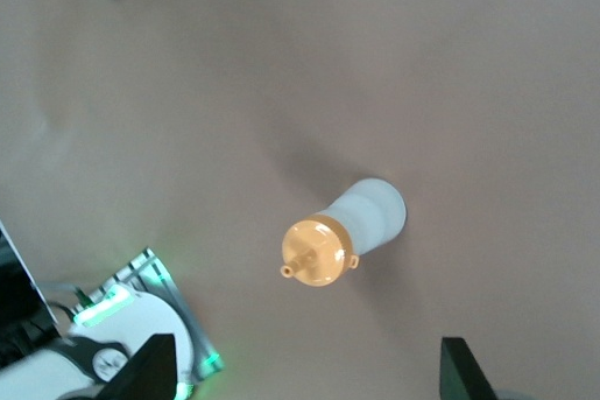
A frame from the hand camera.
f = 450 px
In this image, is the bottle less than 9cm from the tips of the fingers?
no
